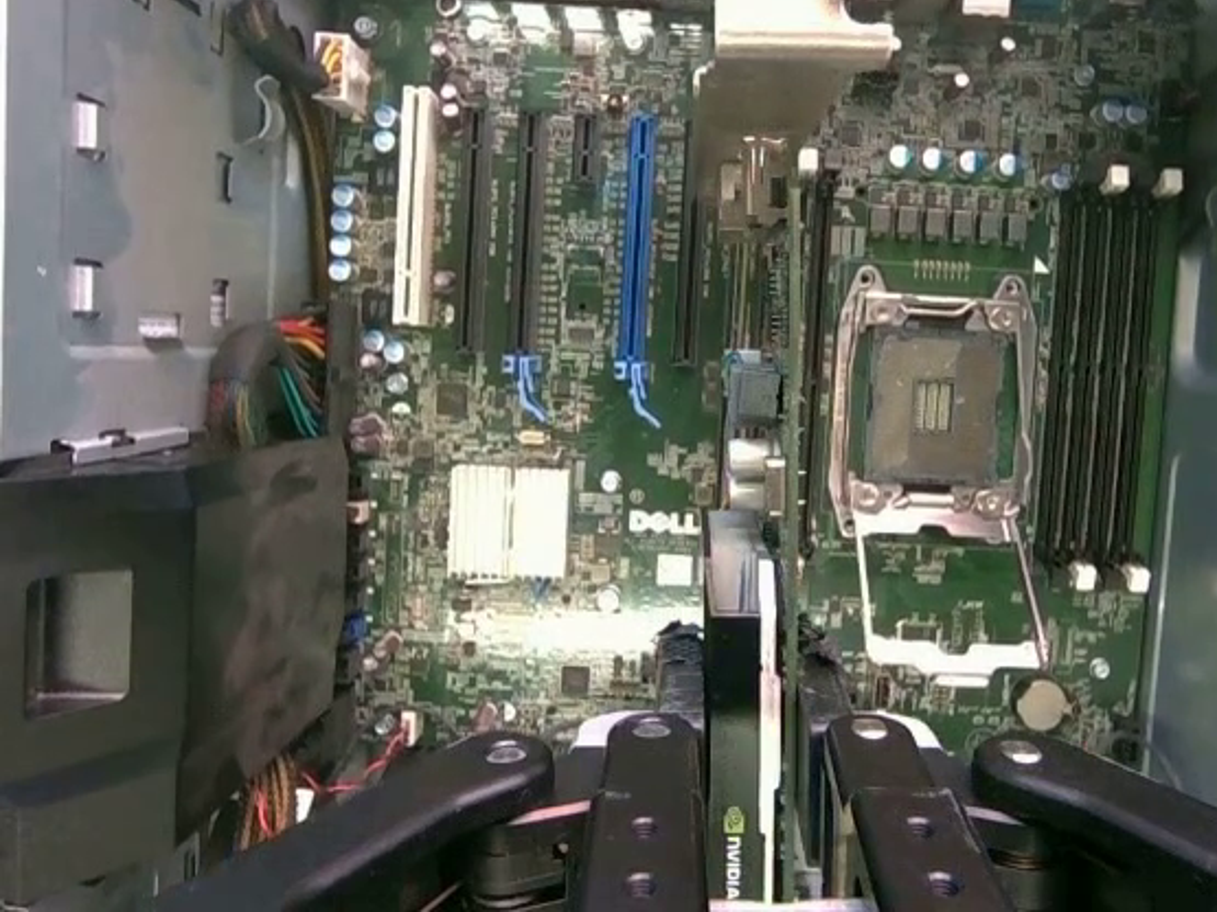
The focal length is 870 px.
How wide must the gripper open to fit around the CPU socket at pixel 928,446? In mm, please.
Approximately 75 millimeters
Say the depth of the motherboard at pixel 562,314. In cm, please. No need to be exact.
Approximately 33 centimeters
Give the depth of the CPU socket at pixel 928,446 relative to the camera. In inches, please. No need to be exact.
Approximately 13 inches
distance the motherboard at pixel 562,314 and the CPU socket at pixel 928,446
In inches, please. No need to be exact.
Approximately 6 inches
